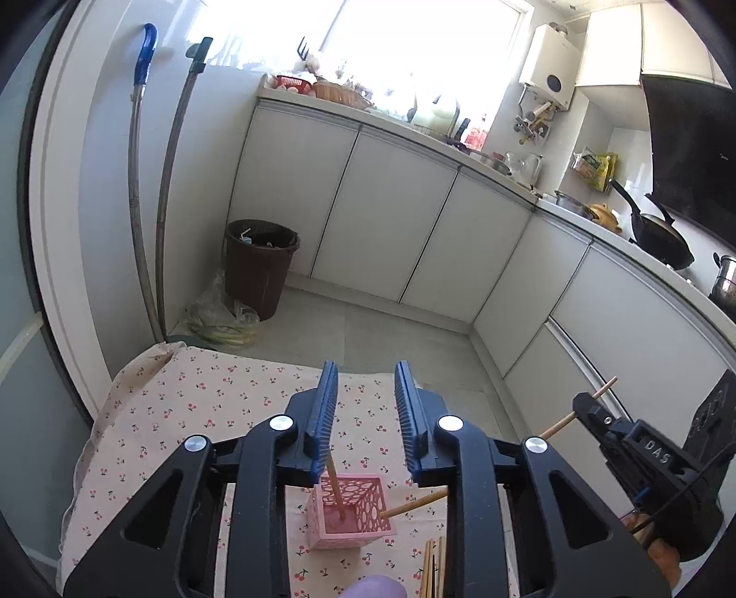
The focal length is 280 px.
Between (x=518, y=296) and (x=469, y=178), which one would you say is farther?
(x=518, y=296)

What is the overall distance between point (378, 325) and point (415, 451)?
3.742 ft

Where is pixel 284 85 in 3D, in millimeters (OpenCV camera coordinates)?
(-315, -814, 815)

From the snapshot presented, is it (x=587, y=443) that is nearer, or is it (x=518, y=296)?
(x=587, y=443)

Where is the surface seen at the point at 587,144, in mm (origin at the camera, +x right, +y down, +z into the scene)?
(1239, -883, 1054)

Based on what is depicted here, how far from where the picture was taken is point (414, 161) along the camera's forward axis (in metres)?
0.942

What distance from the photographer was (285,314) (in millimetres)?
1053

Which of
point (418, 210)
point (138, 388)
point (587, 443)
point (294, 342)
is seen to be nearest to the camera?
point (138, 388)

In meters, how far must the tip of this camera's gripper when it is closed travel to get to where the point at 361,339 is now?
0.967

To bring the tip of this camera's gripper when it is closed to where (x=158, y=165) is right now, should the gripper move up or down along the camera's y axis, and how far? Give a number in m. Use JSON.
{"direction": "up", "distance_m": 0.324}

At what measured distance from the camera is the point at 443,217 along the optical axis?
105.8 cm

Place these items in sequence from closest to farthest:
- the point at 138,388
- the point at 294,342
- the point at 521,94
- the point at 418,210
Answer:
1. the point at 138,388
2. the point at 294,342
3. the point at 418,210
4. the point at 521,94

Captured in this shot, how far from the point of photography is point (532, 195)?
0.998 meters

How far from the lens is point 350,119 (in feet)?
2.786

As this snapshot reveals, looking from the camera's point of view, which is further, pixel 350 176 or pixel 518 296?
pixel 518 296

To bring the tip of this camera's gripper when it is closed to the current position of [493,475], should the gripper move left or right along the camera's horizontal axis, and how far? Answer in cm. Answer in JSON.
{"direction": "right", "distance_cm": 3.1}

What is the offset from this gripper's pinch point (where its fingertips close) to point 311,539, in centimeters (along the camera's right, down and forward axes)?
(-6.5, 23.8, 10.3)

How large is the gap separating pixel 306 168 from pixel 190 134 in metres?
0.484

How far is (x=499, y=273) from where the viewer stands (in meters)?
1.199

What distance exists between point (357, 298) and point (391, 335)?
21.9 centimetres

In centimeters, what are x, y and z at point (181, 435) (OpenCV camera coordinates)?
(-25.6, 18.6, 29.5)

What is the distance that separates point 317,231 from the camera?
3.481 feet

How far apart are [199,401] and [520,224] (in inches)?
49.98

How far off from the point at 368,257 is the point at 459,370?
1.994 feet

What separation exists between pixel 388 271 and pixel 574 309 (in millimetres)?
742

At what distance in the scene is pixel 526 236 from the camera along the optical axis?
107.5 centimetres

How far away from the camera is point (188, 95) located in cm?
30.0
